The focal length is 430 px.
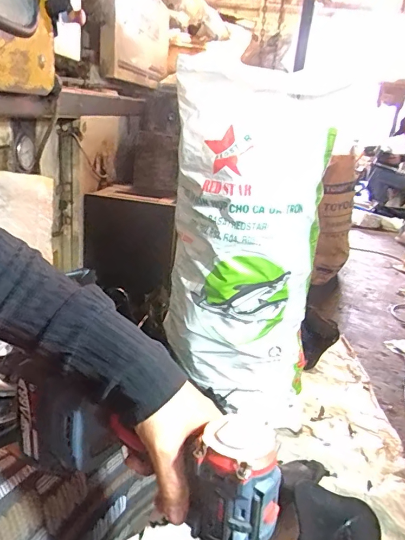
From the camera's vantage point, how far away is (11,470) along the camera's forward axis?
45.4 centimetres

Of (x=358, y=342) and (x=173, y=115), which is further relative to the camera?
(x=173, y=115)

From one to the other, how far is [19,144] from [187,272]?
65.3 centimetres

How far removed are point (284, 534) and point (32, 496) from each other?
614 millimetres

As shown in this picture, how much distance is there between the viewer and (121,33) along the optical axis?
2.469 meters

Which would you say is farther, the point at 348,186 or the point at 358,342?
the point at 348,186

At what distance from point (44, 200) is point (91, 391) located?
1035mm

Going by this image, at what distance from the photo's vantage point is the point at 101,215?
1.696m

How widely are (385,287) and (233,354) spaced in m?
1.582

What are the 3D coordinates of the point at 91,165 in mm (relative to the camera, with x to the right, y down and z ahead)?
(-438, -414, 1706)

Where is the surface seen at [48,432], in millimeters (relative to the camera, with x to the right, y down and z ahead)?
(-140, 147, 391)

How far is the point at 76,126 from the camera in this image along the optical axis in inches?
59.57

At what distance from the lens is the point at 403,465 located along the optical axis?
1.049 metres

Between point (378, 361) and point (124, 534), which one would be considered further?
point (378, 361)

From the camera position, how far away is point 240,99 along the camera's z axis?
0.891 m

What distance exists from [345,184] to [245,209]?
1316 millimetres

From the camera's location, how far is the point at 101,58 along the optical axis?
2047mm

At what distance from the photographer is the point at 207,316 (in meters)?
1.067

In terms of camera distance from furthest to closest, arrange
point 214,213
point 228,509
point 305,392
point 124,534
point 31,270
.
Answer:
1. point 305,392
2. point 214,213
3. point 124,534
4. point 31,270
5. point 228,509

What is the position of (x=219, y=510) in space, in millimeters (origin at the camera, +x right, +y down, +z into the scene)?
(12, 169, 302)

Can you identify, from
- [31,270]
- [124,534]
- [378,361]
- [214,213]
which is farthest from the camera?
[378,361]

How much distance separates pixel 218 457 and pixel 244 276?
721 mm

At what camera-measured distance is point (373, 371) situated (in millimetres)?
1495
